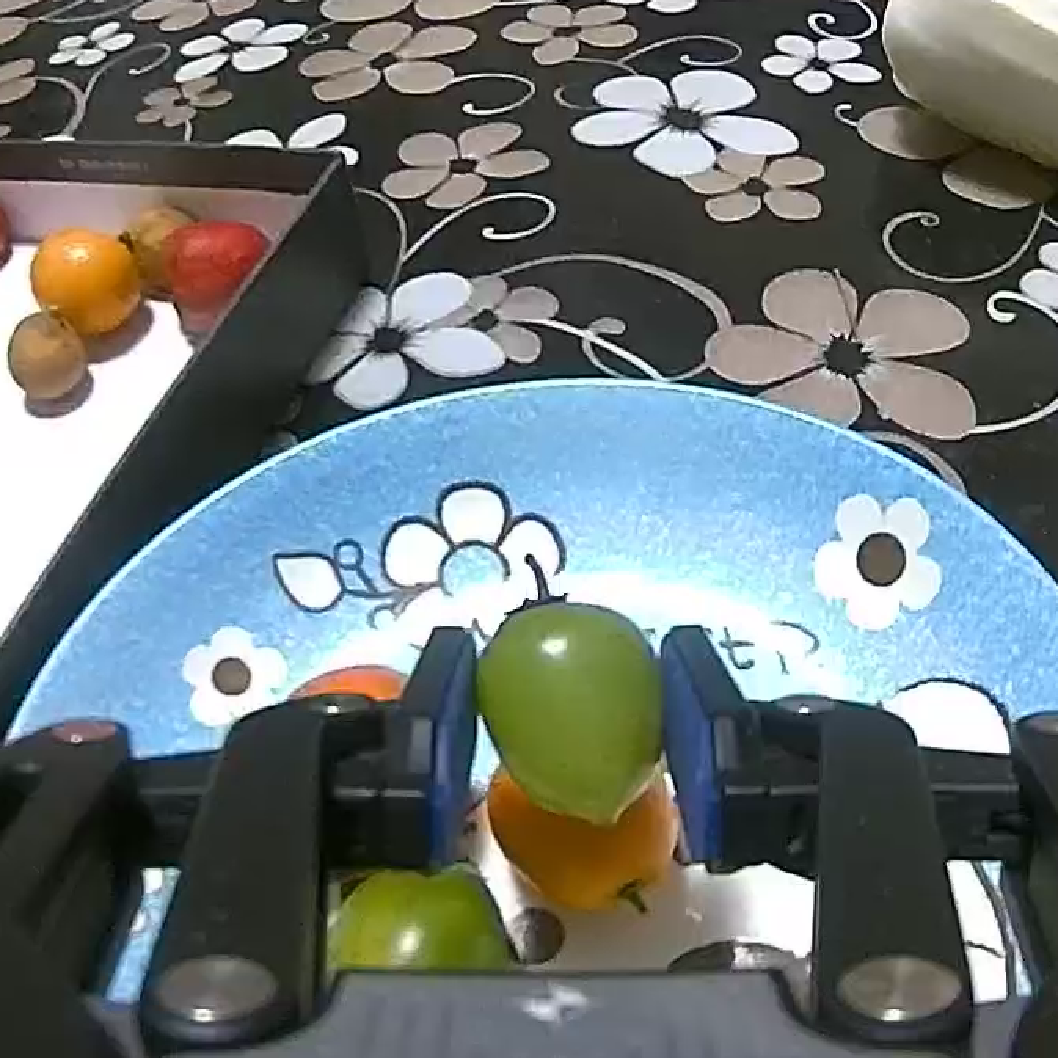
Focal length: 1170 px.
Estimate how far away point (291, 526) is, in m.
0.24
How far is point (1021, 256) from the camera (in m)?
0.33
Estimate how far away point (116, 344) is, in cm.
33.3
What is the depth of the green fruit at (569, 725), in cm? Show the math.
Real size ≈ 2.7 cm
Edges: (569, 603), (569, 815)
Size in pixels = 815 - 603 = 212 px
Distance from the camera = focal length * real size / size in pixels = 1170 * 2.7 / 212 = 14.9 cm
